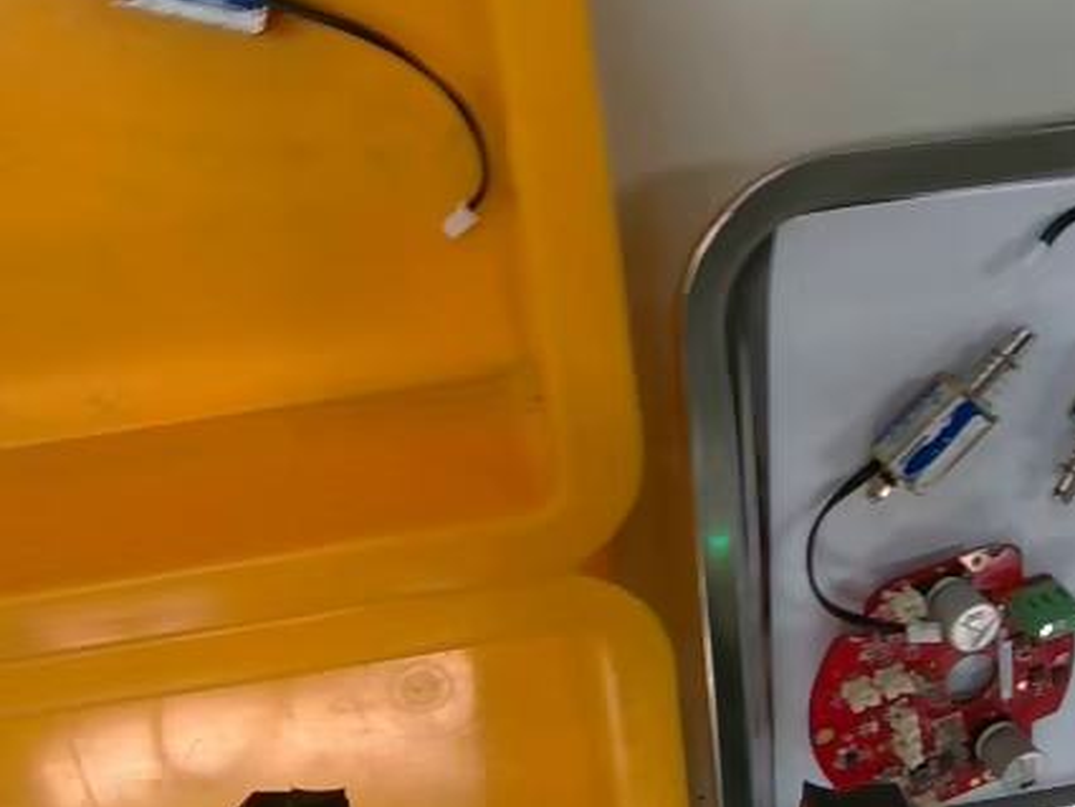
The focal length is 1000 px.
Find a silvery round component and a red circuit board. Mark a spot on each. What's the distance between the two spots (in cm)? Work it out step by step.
Silvery round component: at (967, 618), depth ≈ 27.4 cm
Red circuit board: at (861, 696), depth ≈ 29.0 cm
Offset across the image ≈ 3.7 cm
Depth offset = 29.0 - 27.4 = 1.6 cm
Total distance = √(offset across the image² + depth offset²) = √(3.7² + 1.6²) = 4.0 cm
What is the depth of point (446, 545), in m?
0.201
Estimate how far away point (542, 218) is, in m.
0.179
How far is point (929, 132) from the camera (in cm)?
25.0
